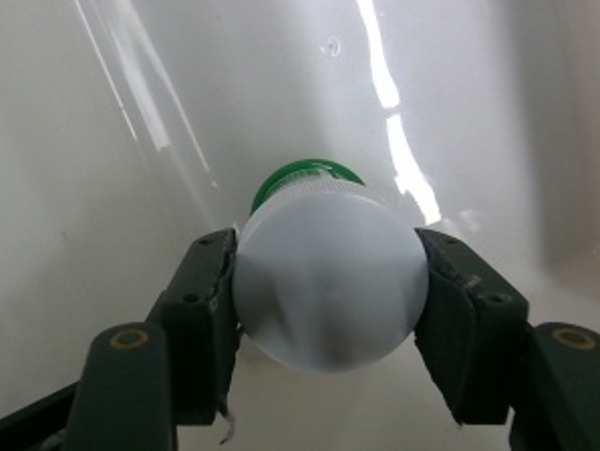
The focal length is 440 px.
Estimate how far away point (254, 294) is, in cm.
8.7
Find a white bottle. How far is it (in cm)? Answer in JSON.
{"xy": [327, 250], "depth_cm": 8.5}
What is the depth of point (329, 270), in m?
0.09
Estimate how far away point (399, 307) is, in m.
0.09
